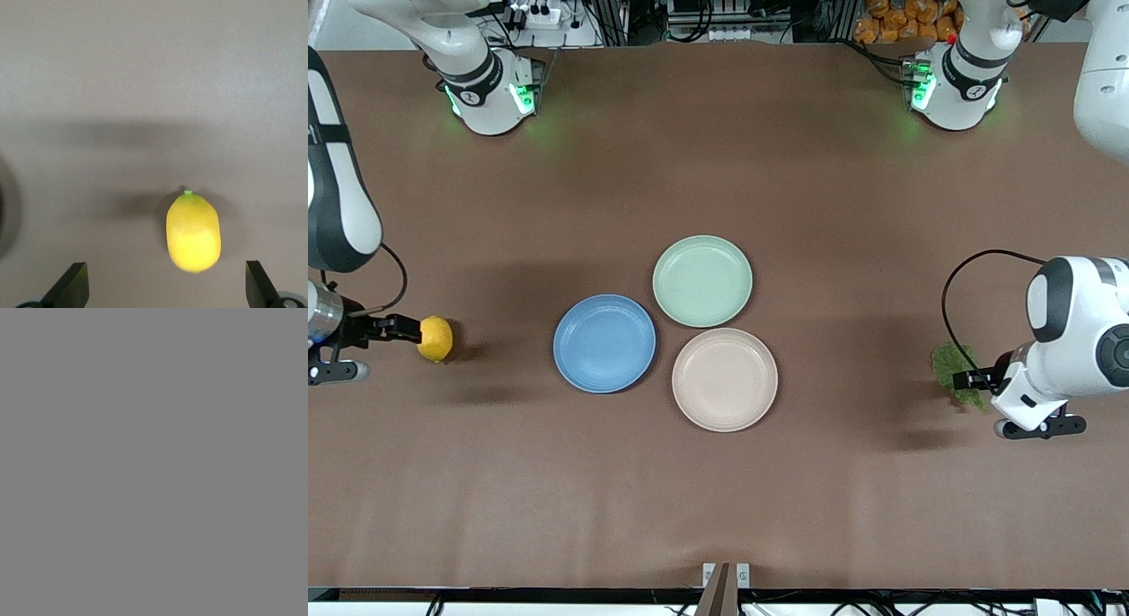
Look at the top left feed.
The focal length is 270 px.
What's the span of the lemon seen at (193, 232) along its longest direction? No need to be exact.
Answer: Around 89 millimeters, longest side.
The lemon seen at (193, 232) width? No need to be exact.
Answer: My estimate is 57 millimeters.
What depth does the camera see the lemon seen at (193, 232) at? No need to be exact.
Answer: 263 millimeters from the camera.
